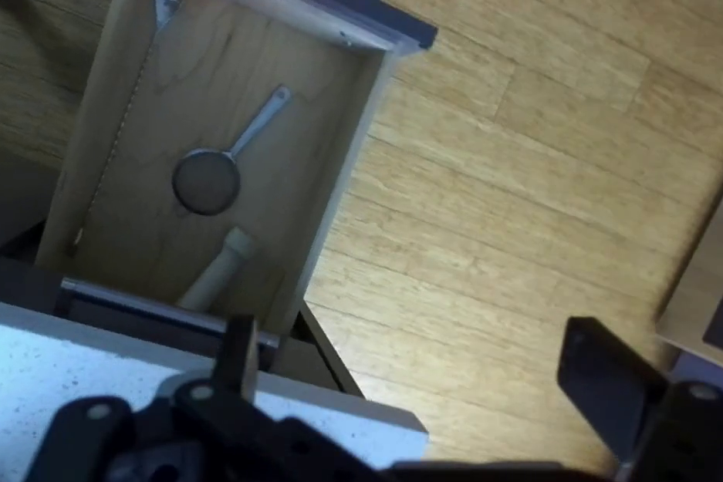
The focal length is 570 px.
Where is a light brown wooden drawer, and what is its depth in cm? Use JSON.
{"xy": [237, 48], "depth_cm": 64.0}
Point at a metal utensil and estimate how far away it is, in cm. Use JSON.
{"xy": [206, 180], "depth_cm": 66.5}
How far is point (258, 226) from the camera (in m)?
0.69
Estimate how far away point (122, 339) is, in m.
0.39
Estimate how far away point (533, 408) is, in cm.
178.5
